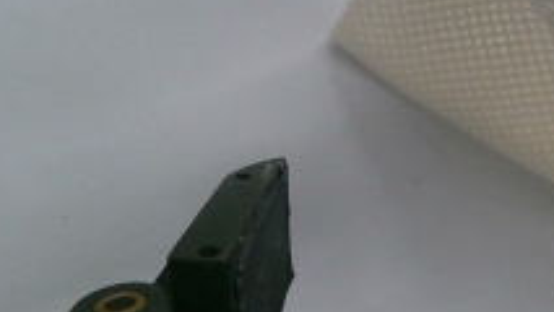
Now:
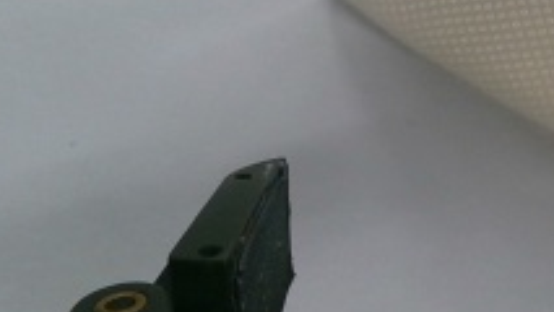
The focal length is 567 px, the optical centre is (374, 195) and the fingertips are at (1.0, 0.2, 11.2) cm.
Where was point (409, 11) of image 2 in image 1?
[413, 64]
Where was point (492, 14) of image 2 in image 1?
[499, 69]
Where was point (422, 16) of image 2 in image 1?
[427, 70]
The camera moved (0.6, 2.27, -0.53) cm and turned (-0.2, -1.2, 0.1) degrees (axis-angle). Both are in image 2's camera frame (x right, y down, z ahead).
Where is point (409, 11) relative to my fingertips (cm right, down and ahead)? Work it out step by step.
Match in image 1: (413, 64)
Lens distortion: small
Without the rotation = (413, 64) rotated by (0.2, 1.2, -0.1) degrees = (425, 62)
Parallax in y = 62 - 11 = 51 px
Pixels from centre = 62 - 195 = -133 px
Depth = (focal length · move down - pixels from centre · move ahead) / parallax = (567 · 2.27 - (-133) · (-0.53)) / 51 = (1287.09 - 70.49) / 51 = 1216.6 / 51 = 23.9 cm
Right of the camera = (x - centre x) · depth / focal length = (409 - 374) · 23.9 / 567 = 1.5 cm
Down from the camera = (y - centre y) · depth / focal length = (11 - 195) · 23.9 / 567 = -7.8 cm
Offset = (right, down, depth) - fingertips = (1.5, -7.8, 23.9) - (1.0, 0.2, 11.2) = (0.5, -8.0, 12.7) cm
Is that point where the fingertips would close? no
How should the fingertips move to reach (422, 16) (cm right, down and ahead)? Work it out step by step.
Match in image 1: (427, 70)
Lens distortion: small
Without the rotation = (427, 70) rotated by (0.2, 1.2, -0.1) degrees = (439, 68)
Parallax in y = 68 - 16 = 52 px
Pixels from centre = 68 - 195 = -127 px
Depth = (focal length · move down - pixels from centre · move ahead) / parallax = (567 · 2.27 - (-127) · (-0.53)) / 52 = (1287.09 - 67.31) / 52 = 1219.78 / 52 = 23.5 cm
Right of the camera = (x - centre x) · depth / focal length = (422 - 374) · 23.5 / 567 = 2.0 cm
Down from the camera = (y - centre y) · depth / focal length = (16 - 195) · 23.5 / 567 = -7.4 cm
Offset = (right, down, depth) - fingertips = (2.0, -7.4, 23.5) - (1.0, 0.2, 11.2) = (1.0, -7.6, 12.3) cm
Is that point where the fingertips would close? no
